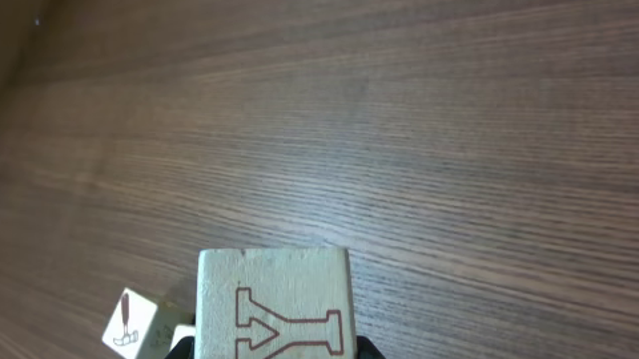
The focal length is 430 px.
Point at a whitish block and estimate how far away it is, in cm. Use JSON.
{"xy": [276, 319], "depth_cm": 8.3}
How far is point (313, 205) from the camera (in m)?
0.23
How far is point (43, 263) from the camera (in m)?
0.33
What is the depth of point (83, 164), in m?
0.35
